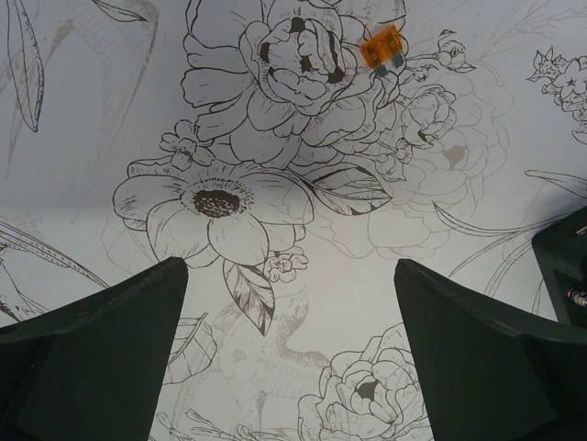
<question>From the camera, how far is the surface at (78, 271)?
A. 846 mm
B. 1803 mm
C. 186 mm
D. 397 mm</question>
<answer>C</answer>
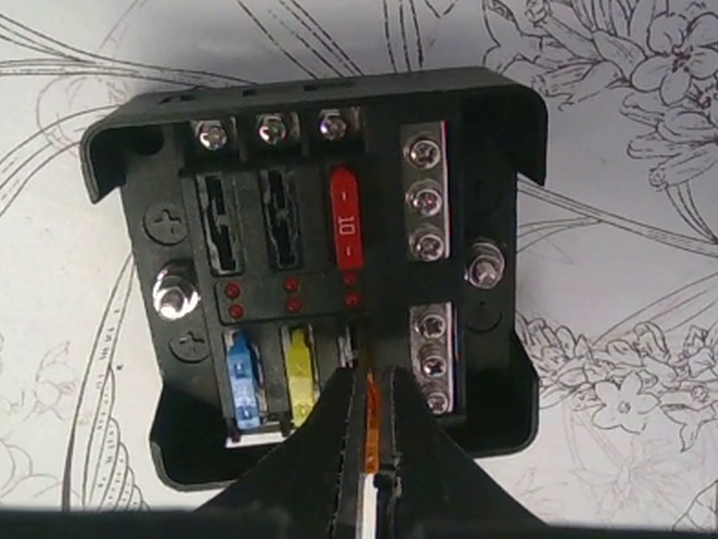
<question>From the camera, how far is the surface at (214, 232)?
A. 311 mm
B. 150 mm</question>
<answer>B</answer>
